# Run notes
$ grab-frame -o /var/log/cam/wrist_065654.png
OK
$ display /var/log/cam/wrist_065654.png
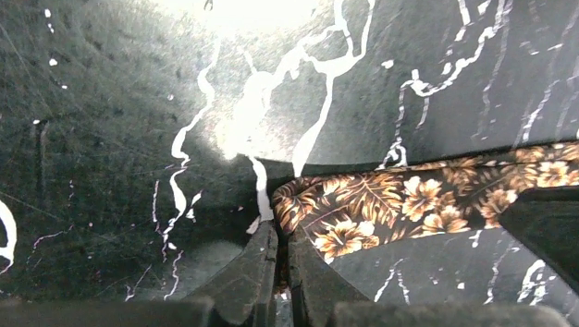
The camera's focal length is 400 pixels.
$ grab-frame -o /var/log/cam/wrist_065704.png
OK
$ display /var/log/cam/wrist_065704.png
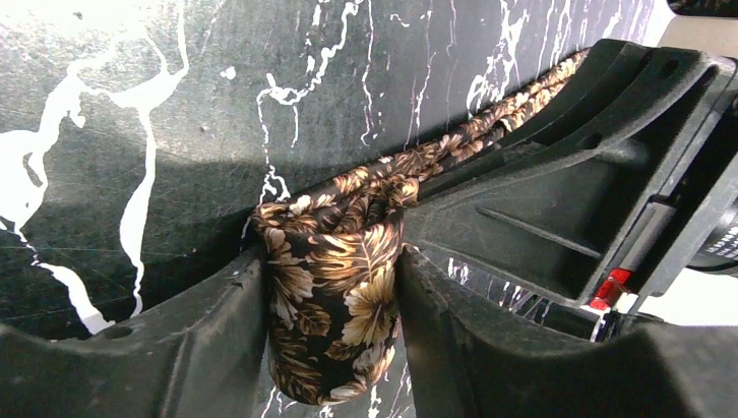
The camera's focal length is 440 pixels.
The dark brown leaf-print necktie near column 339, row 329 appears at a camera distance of 0.124 metres.
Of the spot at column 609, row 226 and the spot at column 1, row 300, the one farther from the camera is the spot at column 609, row 226.
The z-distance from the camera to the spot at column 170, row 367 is 0.060 metres.
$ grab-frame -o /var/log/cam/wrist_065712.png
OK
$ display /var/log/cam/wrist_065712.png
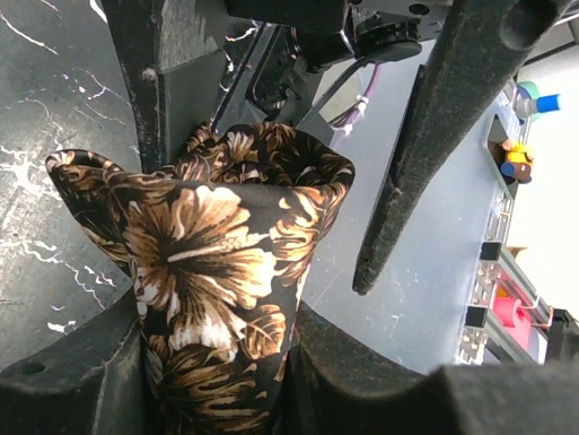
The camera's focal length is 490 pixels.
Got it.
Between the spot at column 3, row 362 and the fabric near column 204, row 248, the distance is 0.270 metres.
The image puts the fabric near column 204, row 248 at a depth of 0.077 metres.
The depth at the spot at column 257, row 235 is 0.079 metres.
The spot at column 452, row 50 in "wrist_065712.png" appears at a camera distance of 0.102 metres.
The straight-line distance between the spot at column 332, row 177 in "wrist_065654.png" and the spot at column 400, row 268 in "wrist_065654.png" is 0.077 metres.
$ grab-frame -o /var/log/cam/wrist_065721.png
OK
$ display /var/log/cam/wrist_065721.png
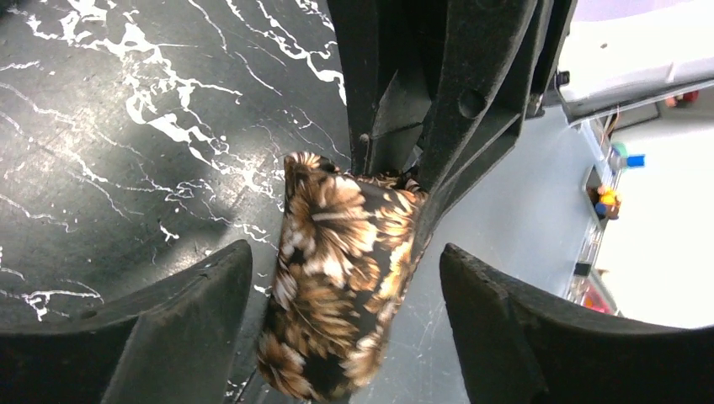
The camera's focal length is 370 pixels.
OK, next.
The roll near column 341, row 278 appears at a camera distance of 0.100 metres.
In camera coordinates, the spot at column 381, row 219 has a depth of 0.097 metres.
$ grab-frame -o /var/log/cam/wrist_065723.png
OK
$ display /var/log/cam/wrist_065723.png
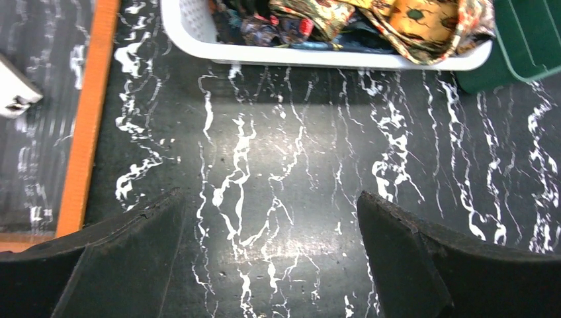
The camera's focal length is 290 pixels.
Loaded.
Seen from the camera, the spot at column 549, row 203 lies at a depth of 0.449 metres.
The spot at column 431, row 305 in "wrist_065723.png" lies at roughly 0.080 metres from the camera.
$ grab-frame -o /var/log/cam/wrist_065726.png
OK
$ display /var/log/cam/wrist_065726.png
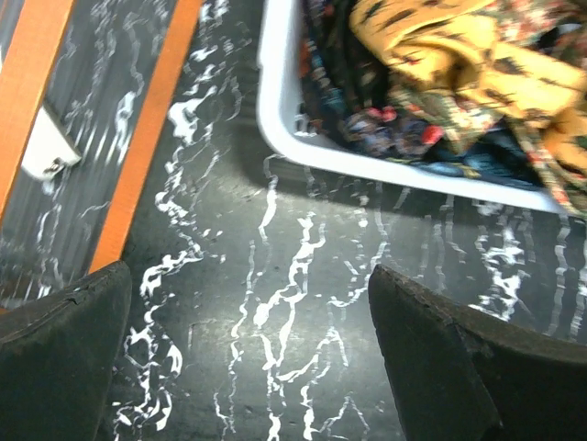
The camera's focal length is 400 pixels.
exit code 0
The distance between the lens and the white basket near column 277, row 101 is 0.268 metres.
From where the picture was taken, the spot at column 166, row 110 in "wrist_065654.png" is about 0.128 metres away.
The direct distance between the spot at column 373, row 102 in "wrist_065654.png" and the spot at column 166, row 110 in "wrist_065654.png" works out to 0.081 metres.
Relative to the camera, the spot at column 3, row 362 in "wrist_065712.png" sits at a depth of 0.278 metres.
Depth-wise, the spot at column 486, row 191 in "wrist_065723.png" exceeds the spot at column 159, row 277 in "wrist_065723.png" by 0.310 metres.
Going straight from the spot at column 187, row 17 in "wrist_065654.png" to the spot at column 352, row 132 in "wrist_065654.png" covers 0.077 metres.
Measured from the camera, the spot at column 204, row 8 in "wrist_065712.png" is 0.136 metres away.
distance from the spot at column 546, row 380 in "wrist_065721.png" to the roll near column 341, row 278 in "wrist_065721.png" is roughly 0.052 metres
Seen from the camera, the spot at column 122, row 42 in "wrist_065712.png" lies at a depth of 0.114 metres.
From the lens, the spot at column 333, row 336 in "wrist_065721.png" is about 0.104 metres away.
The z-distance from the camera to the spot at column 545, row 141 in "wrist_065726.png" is 0.337 metres.
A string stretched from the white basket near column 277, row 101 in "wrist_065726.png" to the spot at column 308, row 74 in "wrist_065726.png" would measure 0.103 metres.
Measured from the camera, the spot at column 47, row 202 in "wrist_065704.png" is 0.091 metres away.
